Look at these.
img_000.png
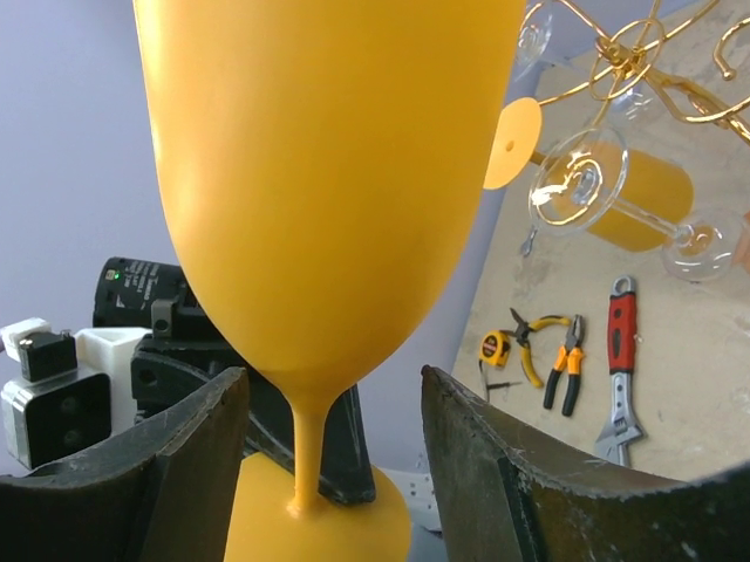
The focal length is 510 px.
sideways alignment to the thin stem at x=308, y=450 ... 0.008 m to the left.
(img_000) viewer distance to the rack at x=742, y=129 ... 0.395 m.
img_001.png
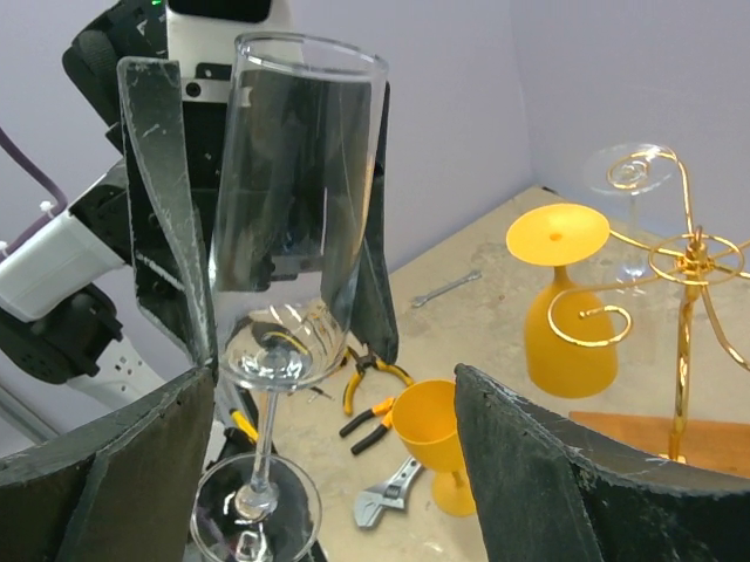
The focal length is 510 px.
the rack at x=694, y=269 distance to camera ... 0.362 m.
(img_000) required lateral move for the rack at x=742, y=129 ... Right.
